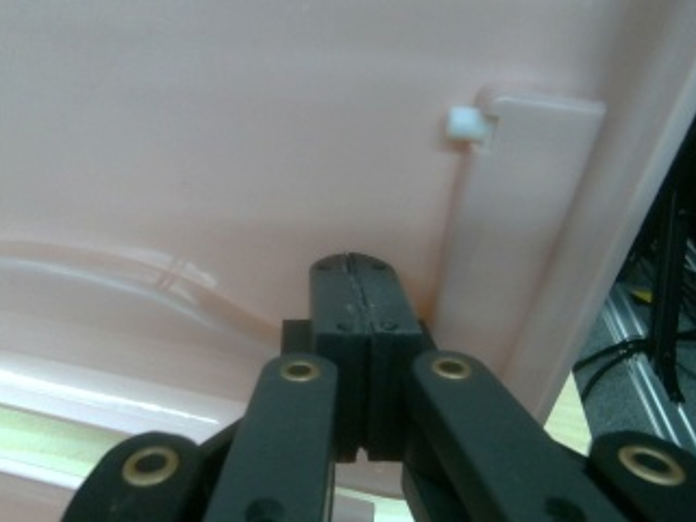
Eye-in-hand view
- Which is the more faraway one, pixel <505, 266> or pixel <627, 414>?
- Pixel <627, 414>
- Which is the more faraway one, pixel <148, 338> or pixel <346, 129>?
- Pixel <148, 338>
- Which is the more faraway one, pixel <568, 238> or pixel <288, 303>?
- Pixel <288, 303>
- Give me the depth of pixel <303, 209>. No need to be exact.
- 12cm
- What's the spatial distance between pixel <568, 238> and pixel <303, 209>? No need to be exact.
- 6cm
